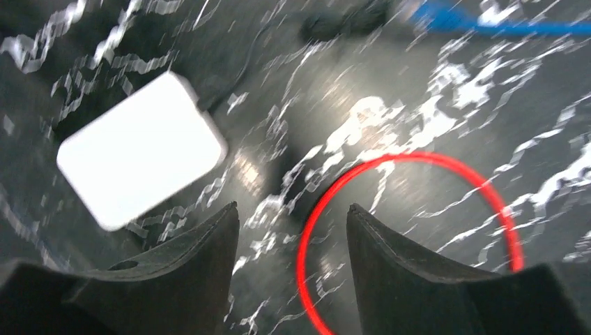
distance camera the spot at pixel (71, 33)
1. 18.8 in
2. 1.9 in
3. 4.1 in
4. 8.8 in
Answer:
4. 8.8 in
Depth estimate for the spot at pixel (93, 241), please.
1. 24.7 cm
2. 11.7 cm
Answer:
1. 24.7 cm
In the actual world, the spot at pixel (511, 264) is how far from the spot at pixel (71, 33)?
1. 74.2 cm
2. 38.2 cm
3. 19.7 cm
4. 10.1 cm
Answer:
2. 38.2 cm
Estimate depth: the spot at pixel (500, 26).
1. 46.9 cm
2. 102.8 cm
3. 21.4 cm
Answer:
3. 21.4 cm
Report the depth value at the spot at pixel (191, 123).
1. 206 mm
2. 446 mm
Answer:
1. 206 mm
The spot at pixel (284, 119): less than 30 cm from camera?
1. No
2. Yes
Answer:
2. Yes
